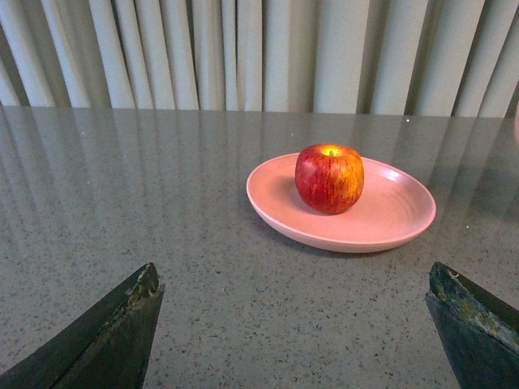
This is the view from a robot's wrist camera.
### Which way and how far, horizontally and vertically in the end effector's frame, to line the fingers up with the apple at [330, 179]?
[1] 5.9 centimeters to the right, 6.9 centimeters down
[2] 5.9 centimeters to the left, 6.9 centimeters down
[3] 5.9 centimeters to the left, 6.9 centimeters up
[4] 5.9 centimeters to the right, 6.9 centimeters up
[1] 5.9 centimeters to the right, 6.9 centimeters down

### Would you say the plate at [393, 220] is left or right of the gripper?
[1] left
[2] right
[2] right

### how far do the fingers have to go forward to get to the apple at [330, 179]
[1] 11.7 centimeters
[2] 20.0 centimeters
[2] 20.0 centimeters

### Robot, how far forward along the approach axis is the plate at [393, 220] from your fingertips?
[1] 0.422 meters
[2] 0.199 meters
[2] 0.199 meters

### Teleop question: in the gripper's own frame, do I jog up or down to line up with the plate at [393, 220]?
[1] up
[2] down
[2] down

